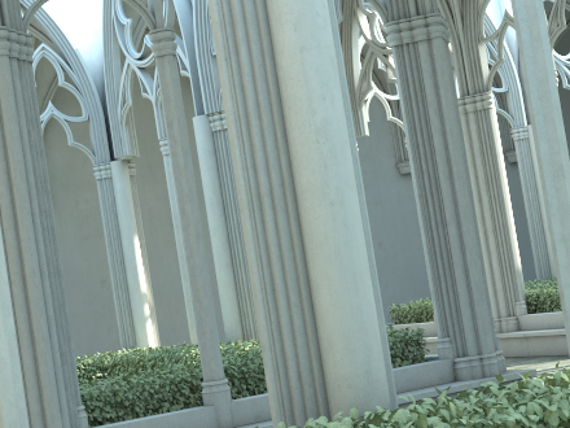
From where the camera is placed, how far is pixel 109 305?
2343 centimetres

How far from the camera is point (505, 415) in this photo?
473 cm

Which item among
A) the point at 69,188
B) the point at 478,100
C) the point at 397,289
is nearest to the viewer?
the point at 478,100

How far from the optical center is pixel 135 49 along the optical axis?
59.3 ft

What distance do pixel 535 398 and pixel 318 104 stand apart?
5.42 ft

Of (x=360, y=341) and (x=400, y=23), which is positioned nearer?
(x=360, y=341)

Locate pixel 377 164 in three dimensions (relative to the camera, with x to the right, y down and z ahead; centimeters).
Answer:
(215, -116, 2731)

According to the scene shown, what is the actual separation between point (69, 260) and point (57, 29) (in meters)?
5.73

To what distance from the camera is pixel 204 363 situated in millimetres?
10408

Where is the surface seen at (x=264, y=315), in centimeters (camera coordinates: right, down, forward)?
(-10, 49, 551)

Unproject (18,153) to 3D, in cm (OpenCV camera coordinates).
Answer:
(-222, -51, 947)

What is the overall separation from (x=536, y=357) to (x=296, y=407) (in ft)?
40.1

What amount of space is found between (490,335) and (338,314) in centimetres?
665

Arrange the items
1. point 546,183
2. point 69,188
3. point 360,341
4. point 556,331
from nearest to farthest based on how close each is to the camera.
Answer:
point 360,341
point 546,183
point 556,331
point 69,188

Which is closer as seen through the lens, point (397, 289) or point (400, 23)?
point (400, 23)

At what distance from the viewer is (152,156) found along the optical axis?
80.0ft

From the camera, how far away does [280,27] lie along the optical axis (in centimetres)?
550

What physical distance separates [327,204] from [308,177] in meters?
0.16

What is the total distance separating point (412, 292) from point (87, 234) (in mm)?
8189

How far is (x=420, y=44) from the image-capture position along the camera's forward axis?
11.9 meters

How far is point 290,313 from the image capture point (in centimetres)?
550

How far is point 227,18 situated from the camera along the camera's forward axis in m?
5.59

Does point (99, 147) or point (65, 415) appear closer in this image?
point (65, 415)
